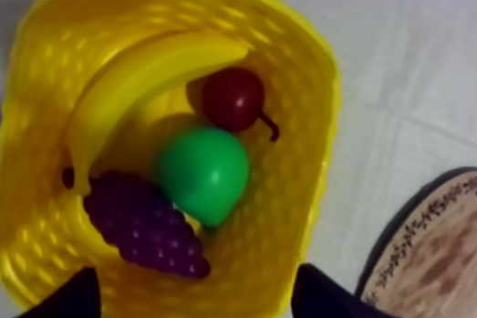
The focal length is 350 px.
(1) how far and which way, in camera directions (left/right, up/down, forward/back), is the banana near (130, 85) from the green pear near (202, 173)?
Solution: Left: 5.0 cm, then up: 6.1 cm, then back: 0.1 cm
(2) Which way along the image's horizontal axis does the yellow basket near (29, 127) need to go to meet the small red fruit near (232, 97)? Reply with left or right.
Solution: Right
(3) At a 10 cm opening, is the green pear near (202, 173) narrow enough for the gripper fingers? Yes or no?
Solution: Yes
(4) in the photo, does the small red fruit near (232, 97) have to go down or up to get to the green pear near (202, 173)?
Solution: Down
